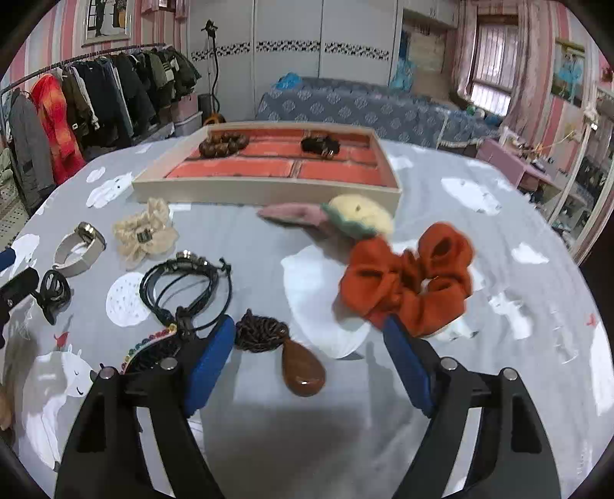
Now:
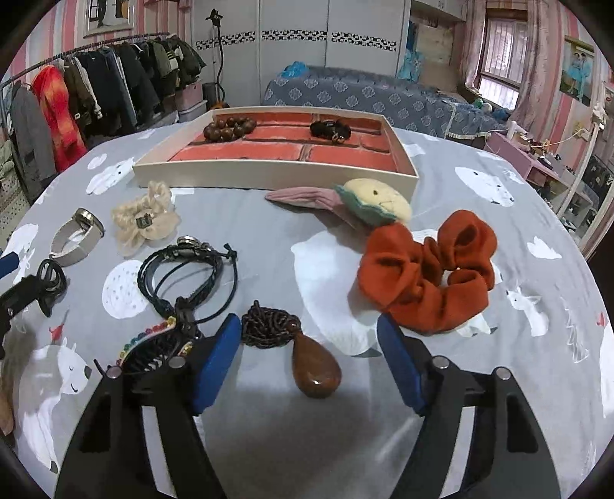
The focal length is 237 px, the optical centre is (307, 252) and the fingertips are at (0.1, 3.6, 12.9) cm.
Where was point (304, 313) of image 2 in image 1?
[293, 321]
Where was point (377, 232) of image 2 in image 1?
[359, 246]
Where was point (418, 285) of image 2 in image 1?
[397, 293]
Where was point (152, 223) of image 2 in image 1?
[152, 238]
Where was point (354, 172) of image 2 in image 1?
[341, 188]
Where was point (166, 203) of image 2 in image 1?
[164, 219]
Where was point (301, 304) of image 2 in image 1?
[289, 313]
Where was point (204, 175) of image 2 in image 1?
[200, 192]
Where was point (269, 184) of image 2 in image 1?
[262, 200]
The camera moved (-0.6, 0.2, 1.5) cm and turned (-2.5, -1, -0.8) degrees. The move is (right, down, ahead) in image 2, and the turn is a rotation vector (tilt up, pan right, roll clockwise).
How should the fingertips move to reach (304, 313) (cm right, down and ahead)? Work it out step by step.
Match in image 1: (293, 321)
Lens distortion: small
With the camera's turn undone = (293, 321) rotated by (2.5, 1, 0.8) degrees = (296, 310)
Parallax in x = 296 - 304 = -8 px, too small to triangulate
Depth ≈ 14.5 cm
Right of the camera = (x - centre x) · depth / focal length = (304 - 307) · 14.5 / 237 = -0.2 cm
Down from the camera = (y - centre y) · depth / focal length = (313 - 252) · 14.5 / 237 = 3.7 cm
Offset = (right, down, depth) - fingertips = (-0.2, 3.7, 14.5) - (0.1, 3.6, 12.9) = (-0.3, 0.1, 1.6) cm
Would closing now pinch that exact spot? maybe
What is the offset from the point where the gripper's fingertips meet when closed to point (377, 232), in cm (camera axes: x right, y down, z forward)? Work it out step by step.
Match in image 1: (359, 246)
Lens distortion: too large to triangulate
Depth ≈ 15.2 cm
Right of the camera = (x - centre x) · depth / focal length = (377 - 307) · 15.2 / 237 = 4.5 cm
Down from the camera = (y - centre y) · depth / focal length = (232 - 252) · 15.2 / 237 = -1.3 cm
Offset = (right, down, depth) - fingertips = (4.5, -1.3, 15.2) - (0.1, 3.6, 12.9) = (4.4, -4.9, 2.3) cm
Would closing now pinch that exact spot? no
